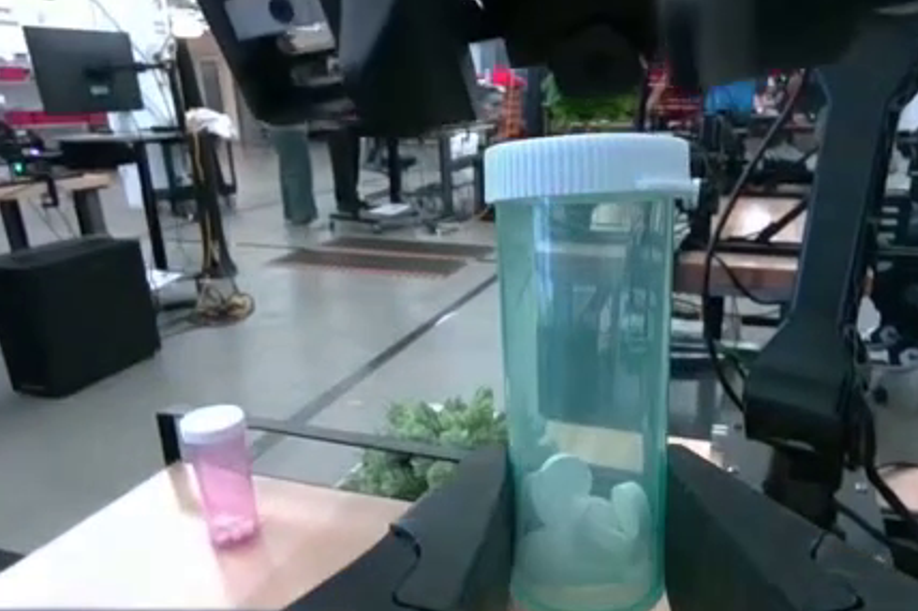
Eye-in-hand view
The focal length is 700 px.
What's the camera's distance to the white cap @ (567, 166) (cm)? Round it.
about 8 cm
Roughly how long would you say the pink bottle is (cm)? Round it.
about 7 cm
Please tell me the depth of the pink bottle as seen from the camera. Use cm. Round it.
about 31 cm
